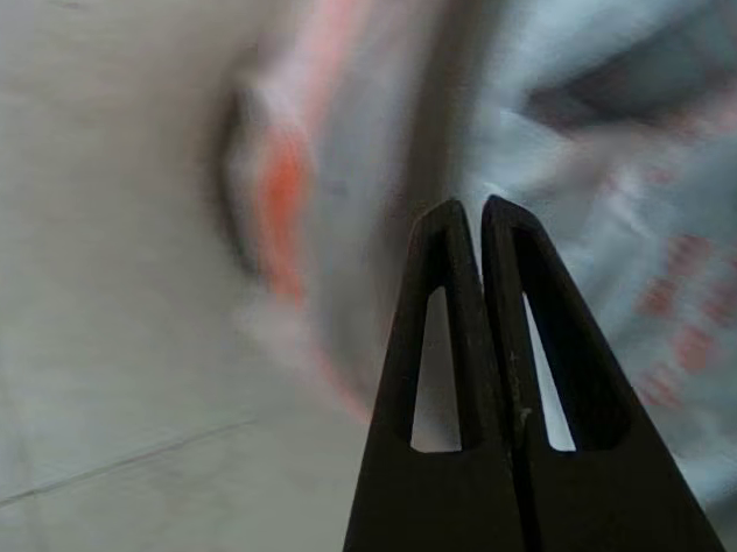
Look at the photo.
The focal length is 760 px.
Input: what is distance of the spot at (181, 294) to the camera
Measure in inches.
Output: 17.5in or so.
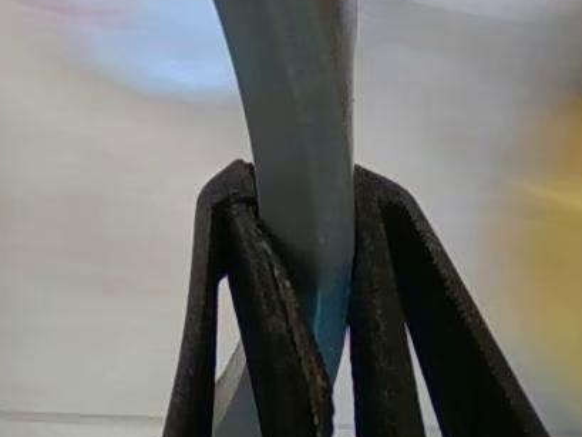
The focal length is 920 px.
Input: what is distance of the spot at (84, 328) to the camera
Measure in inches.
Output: 23.4in or so.
